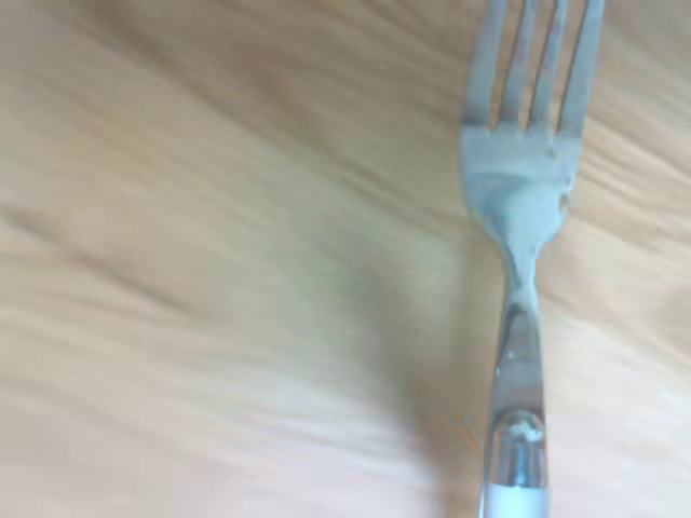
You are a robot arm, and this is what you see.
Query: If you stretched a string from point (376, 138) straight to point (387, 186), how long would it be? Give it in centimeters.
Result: 1.2 cm
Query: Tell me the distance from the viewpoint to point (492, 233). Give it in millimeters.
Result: 164 mm
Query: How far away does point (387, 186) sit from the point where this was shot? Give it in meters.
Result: 0.162 m
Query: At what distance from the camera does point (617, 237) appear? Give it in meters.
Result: 0.165 m
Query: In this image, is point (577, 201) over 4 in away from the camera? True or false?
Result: true
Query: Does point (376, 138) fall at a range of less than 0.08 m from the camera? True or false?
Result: false
